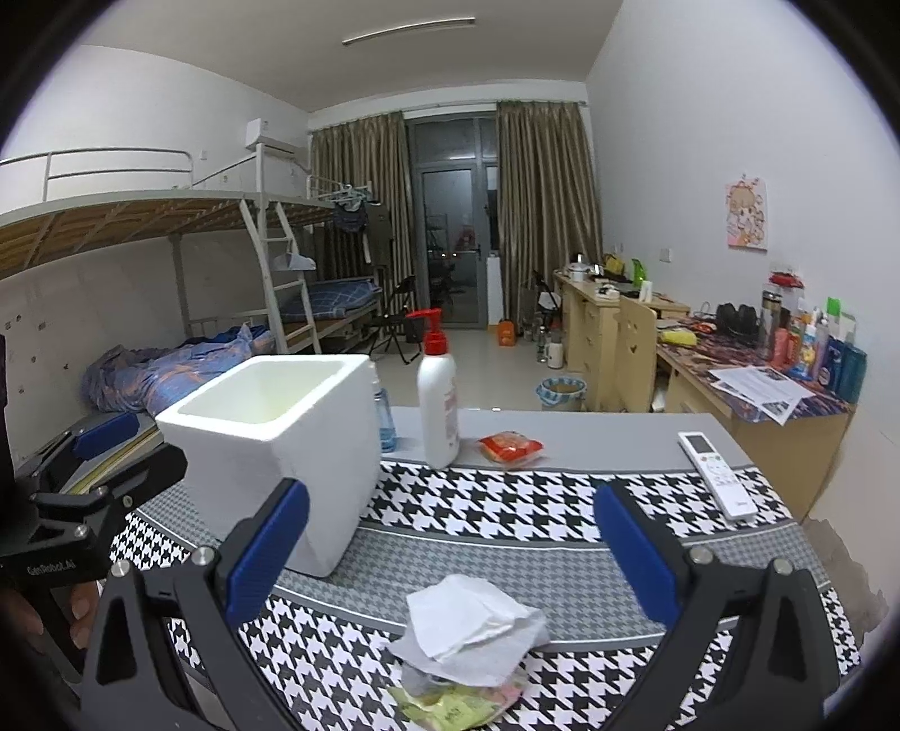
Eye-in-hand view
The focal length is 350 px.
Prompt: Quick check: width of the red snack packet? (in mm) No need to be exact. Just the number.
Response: 69

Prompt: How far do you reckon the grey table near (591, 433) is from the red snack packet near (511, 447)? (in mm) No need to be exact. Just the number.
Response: 148

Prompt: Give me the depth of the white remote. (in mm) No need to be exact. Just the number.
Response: 330

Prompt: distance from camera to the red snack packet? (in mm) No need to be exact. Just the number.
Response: 435

